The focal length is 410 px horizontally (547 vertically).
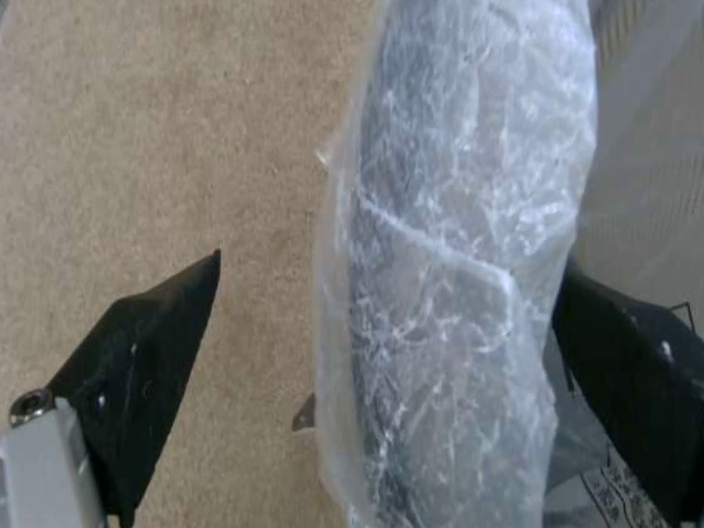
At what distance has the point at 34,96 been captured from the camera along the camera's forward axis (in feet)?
1.24

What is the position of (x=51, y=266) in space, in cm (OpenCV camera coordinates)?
(-25.6, 0.2, 34.3)

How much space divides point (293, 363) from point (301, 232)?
0.08m

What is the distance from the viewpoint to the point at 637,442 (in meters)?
0.09

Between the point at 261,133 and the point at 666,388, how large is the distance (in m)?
0.34

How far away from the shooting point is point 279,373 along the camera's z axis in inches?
12.70

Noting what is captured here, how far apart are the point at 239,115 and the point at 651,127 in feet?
1.01

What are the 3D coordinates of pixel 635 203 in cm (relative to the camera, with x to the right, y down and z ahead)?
(14.4, -2.3, 20.3)

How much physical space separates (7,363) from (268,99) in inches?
10.78

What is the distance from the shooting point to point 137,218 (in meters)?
0.35

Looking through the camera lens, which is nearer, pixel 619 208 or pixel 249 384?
pixel 619 208

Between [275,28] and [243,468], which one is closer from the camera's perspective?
[243,468]

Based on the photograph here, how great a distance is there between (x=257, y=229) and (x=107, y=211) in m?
0.13

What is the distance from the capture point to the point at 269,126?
36.8 centimetres

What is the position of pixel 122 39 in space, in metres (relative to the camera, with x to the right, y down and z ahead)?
(-0.219, -0.161, 0.389)

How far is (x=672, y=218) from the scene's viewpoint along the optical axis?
19.6cm

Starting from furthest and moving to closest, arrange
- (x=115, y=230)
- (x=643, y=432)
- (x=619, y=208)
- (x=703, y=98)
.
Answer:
(x=115, y=230), (x=619, y=208), (x=703, y=98), (x=643, y=432)

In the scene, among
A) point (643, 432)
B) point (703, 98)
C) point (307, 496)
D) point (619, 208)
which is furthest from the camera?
point (307, 496)

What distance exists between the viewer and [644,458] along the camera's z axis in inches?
3.42

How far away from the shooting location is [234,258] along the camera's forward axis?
0.34 m

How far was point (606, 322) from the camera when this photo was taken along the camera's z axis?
9.7cm

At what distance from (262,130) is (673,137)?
29.6 centimetres

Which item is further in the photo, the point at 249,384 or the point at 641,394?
the point at 249,384
